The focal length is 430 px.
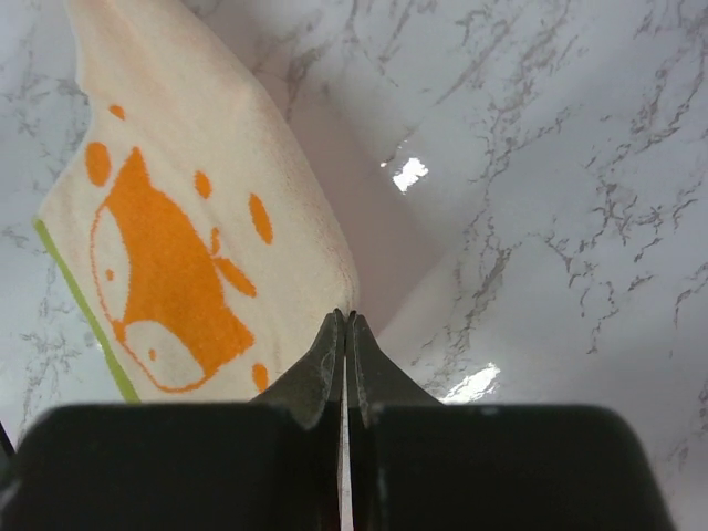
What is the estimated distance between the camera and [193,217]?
0.266 meters

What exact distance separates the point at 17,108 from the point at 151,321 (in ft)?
0.738

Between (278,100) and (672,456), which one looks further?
(278,100)

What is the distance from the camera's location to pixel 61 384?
35.4 cm

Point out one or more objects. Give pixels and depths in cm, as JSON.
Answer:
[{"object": "cream towel", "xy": [199, 254], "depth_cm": 26.6}, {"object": "glossy marble tabletop", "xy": [412, 173], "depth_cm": 21.2}]

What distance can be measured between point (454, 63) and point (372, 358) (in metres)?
0.156

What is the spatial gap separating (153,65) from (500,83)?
0.180m

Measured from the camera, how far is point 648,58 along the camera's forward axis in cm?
16.7

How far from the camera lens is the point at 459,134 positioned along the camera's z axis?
0.200 m

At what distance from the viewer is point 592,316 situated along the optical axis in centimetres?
18.2

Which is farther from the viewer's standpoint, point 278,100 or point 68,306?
point 68,306

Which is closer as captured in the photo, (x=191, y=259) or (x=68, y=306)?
(x=191, y=259)

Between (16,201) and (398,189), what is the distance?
342 millimetres

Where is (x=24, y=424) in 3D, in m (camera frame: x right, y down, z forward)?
(-0.294, 0.142, 0.384)

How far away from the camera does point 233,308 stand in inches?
10.13

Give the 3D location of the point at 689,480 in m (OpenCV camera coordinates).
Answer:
(0.135, 0.086, 0.172)

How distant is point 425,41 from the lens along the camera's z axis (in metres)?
0.204

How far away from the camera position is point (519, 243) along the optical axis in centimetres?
19.3
